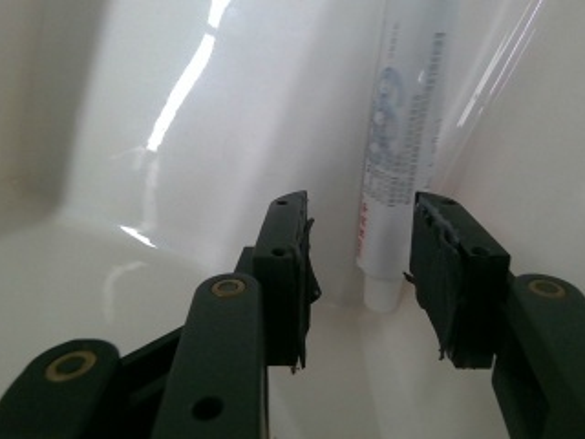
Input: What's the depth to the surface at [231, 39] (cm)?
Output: 13.3 centimeters
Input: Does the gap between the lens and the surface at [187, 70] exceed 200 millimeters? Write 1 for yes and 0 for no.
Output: 0
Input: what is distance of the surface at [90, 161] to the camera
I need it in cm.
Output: 15.1 centimeters
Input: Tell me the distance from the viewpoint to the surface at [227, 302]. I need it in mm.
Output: 70 millimeters
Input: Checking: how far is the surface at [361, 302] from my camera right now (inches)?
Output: 6.6 inches
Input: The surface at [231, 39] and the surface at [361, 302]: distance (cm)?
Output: 11.3 centimeters
